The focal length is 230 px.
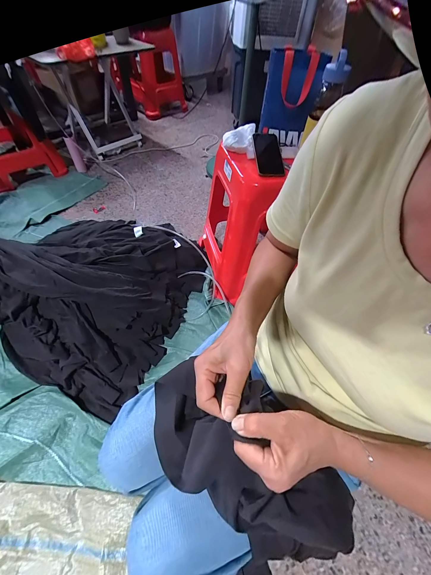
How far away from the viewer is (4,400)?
0.703 metres

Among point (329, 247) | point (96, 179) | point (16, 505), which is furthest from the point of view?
point (96, 179)

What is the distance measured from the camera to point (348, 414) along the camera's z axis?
0.982 feet

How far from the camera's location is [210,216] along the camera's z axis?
101.8cm

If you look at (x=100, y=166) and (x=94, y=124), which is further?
(x=94, y=124)

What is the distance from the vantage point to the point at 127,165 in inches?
60.65

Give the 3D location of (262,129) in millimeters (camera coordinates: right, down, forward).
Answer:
(145, -482, 711)

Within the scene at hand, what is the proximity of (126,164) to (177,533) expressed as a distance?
1770 mm

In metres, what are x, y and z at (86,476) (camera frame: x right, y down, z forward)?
(-0.348, 0.510, 0.627)

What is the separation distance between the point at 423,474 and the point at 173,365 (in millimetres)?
676

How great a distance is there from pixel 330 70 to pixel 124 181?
117.6 cm

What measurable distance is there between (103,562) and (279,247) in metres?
0.802

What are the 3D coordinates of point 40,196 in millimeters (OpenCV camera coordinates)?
(-929, -485, 1233)

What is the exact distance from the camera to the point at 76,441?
67.6 cm

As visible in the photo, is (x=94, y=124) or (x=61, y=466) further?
(x=94, y=124)

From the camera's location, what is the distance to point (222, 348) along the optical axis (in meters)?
0.288

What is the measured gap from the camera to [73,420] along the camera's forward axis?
701 mm

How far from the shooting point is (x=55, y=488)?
1.987 feet

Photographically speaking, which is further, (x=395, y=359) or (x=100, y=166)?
(x=100, y=166)

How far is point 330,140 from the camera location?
8.18 inches

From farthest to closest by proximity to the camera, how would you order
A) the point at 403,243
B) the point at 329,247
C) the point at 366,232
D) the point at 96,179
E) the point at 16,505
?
the point at 96,179, the point at 16,505, the point at 329,247, the point at 366,232, the point at 403,243

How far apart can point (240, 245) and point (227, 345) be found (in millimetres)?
536

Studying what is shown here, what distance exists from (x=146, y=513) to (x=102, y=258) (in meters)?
0.673
